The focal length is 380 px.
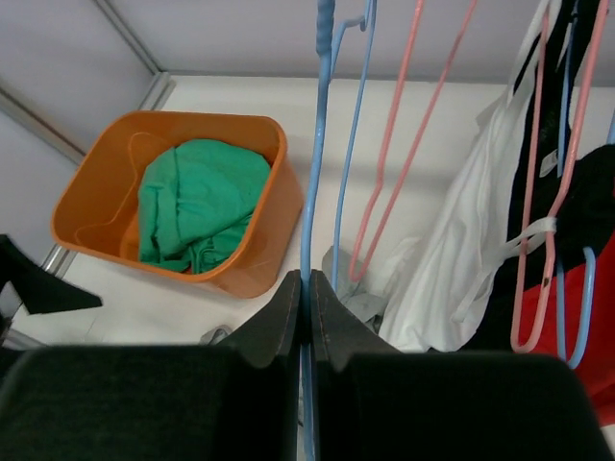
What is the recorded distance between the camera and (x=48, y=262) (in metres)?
0.77

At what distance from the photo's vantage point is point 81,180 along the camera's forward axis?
0.65 m

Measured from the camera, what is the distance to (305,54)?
80.2cm

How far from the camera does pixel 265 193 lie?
0.50 meters

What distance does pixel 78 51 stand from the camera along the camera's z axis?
0.84 metres

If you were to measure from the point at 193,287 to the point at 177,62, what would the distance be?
0.63 m

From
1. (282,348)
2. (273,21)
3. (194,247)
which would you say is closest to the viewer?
(282,348)

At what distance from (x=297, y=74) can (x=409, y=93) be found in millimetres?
275

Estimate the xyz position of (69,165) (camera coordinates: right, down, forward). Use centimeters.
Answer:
(-55.7, -16.3, 86.6)

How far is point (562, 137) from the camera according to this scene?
0.28 m

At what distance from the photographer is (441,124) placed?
26.69 inches

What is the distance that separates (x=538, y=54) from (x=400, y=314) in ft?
0.98

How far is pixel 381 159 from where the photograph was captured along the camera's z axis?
0.68 meters

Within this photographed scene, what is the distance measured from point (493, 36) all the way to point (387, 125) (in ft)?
0.73

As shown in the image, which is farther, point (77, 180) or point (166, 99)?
point (166, 99)

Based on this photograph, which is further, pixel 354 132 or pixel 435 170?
pixel 354 132

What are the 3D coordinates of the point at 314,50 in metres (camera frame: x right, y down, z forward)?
(0.013, -0.389, 0.783)
